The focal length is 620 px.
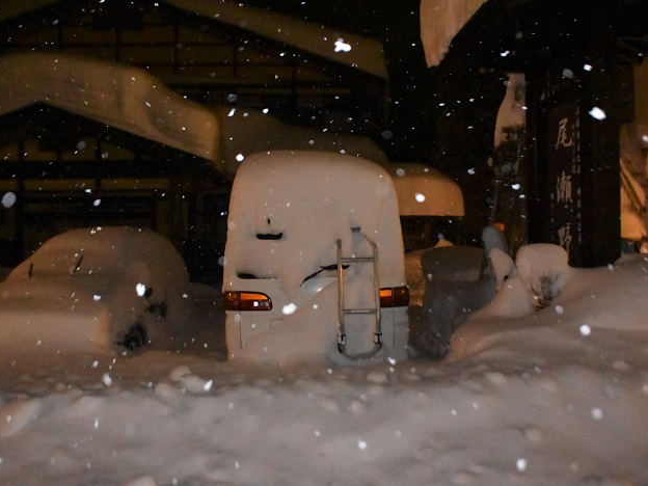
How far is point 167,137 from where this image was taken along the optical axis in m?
13.7

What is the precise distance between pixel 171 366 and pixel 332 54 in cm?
1282

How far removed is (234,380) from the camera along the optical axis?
450cm

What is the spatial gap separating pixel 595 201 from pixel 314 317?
3407 millimetres

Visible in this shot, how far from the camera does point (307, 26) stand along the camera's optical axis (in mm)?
18011

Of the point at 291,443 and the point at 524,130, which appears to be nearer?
the point at 291,443

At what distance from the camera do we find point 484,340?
17.5 ft

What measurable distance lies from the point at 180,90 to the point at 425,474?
16757 mm

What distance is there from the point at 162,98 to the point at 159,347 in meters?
7.91

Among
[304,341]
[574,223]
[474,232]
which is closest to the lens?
[304,341]

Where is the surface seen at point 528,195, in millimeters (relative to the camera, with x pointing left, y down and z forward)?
(-2899, -671, 8850)

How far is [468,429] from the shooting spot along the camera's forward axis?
3579 mm

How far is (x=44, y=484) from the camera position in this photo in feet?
10.2

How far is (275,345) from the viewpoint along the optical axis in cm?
536

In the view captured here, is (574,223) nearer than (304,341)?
No

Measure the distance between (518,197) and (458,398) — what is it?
7.43 meters

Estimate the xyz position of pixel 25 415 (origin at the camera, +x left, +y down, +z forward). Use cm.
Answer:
(179, 104, 369)

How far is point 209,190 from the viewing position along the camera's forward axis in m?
18.3

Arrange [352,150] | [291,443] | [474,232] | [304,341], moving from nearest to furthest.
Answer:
1. [291,443]
2. [304,341]
3. [352,150]
4. [474,232]

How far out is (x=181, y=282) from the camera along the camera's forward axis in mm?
9149

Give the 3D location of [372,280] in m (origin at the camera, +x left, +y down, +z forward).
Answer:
(-0.43, 0.34, 5.50)

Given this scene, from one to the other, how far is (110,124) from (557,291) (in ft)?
33.8

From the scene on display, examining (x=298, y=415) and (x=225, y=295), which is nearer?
(x=298, y=415)
